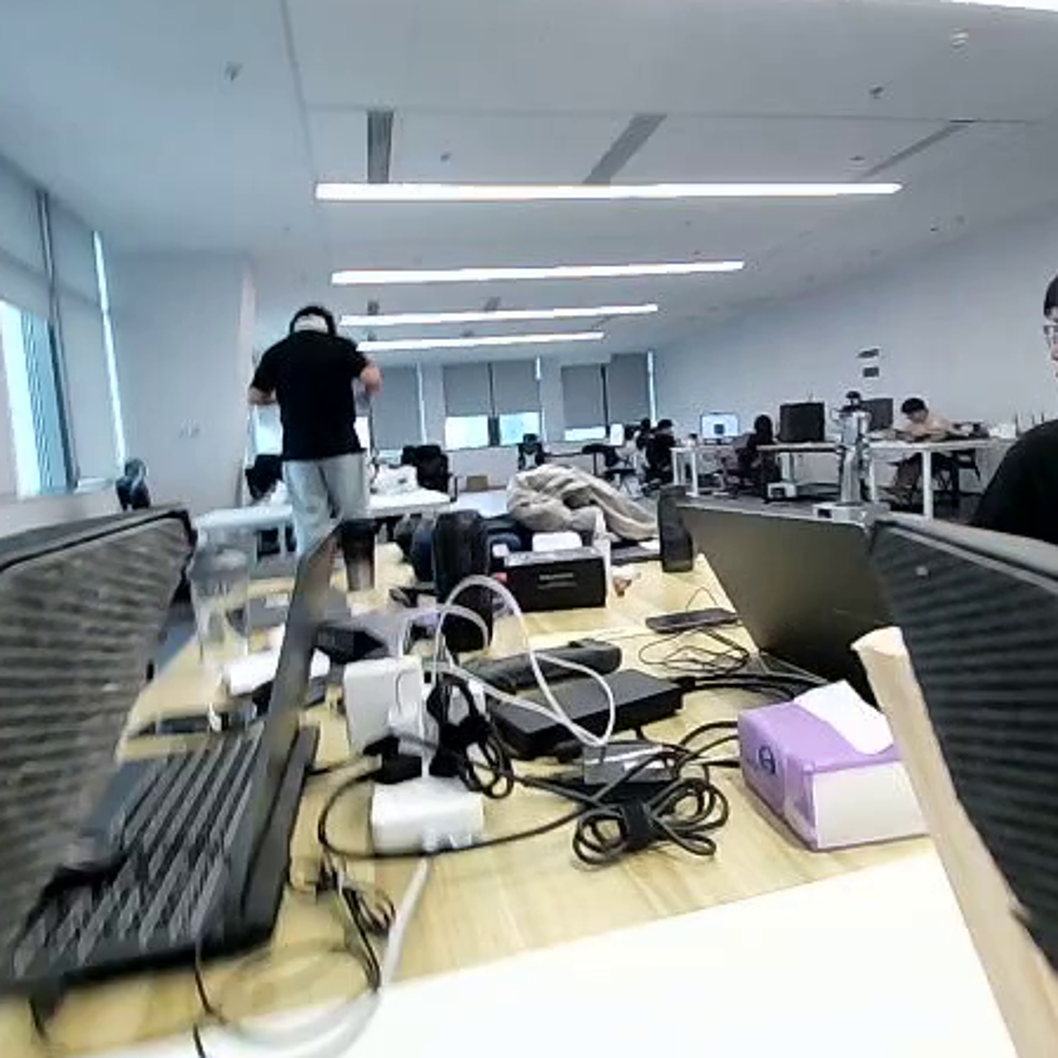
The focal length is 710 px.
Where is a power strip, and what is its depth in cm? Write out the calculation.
Pixel: (420, 816)
Opposite edges: (370, 818), (481, 810)
Size in the image = √((481 − 370)² + (818 − 810)²) = 111 px
Actual size ≈ 8.8 cm
Distance = focal length × actual size ÷ size in the image = 710 × 8.8 ÷ 111 = 56.3 cm
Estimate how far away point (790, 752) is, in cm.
54.9
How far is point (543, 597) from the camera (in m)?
1.353
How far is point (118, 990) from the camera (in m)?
0.437
